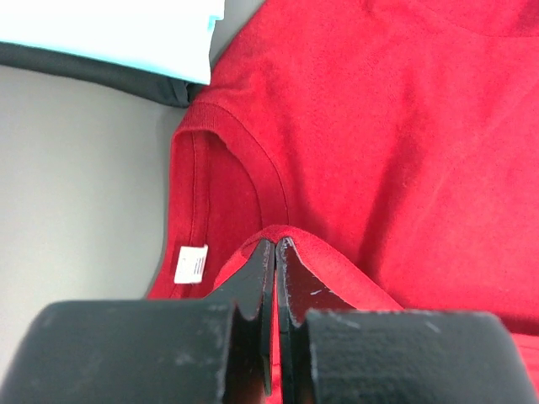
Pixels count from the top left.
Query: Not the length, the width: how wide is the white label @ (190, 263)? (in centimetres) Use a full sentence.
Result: The estimated width of the white label @ (190, 263) is 1.8 cm.
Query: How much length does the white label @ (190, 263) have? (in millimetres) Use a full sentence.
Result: Lengthwise, the white label @ (190, 263) comes in at around 26 mm.
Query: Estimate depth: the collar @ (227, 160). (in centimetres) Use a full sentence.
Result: The estimated depth of the collar @ (227, 160) from the camera is 22.2 cm.
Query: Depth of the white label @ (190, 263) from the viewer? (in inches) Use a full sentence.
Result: From the lens, the white label @ (190, 263) is about 8.8 in away.
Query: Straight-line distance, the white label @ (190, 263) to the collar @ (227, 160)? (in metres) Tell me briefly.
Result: Straight-line distance, the white label @ (190, 263) to the collar @ (227, 160): 0.075 m.
